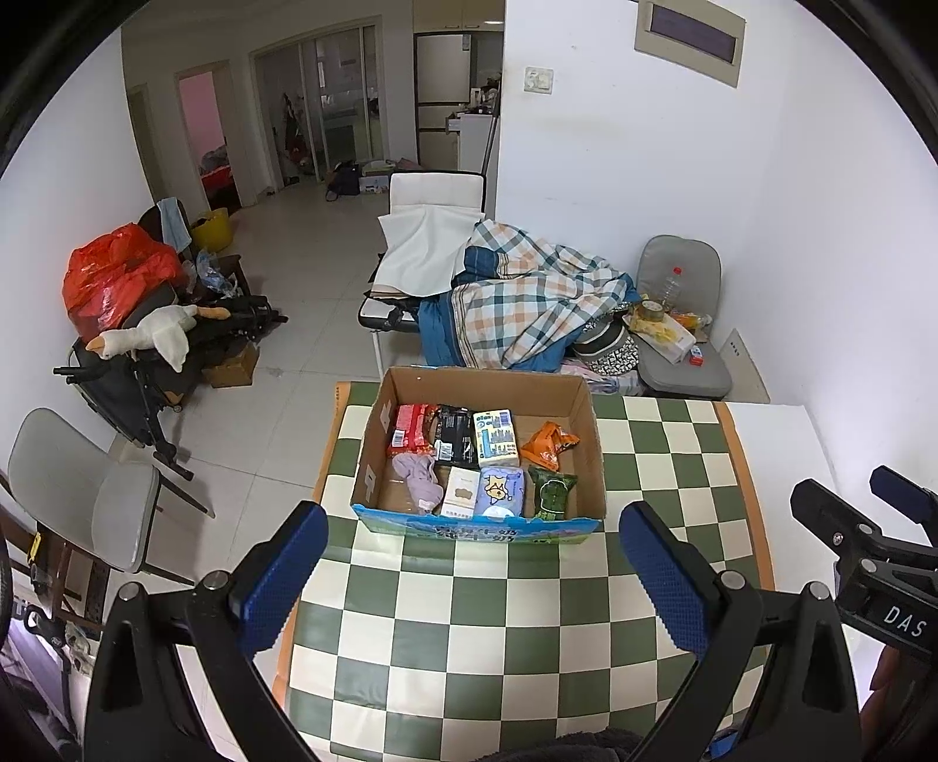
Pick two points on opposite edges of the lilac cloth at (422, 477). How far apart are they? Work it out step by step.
Real size ≈ 9.2 cm
Edges: (407, 452), (438, 504)
Size in the image = √((438 − 407)² + (504 − 452)²) = 61 px
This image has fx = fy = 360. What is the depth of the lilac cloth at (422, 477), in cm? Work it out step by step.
Distance from the camera = focal length × real size ÷ size in the image = 360 × 9.2 ÷ 61 = 54.3 cm
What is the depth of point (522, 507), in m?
0.504
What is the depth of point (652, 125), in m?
0.804
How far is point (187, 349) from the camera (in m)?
1.162
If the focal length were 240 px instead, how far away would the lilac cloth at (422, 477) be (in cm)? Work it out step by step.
Distance from the camera = focal length × real size ÷ size in the image = 240 × 9.2 ÷ 61 = 36.2 cm
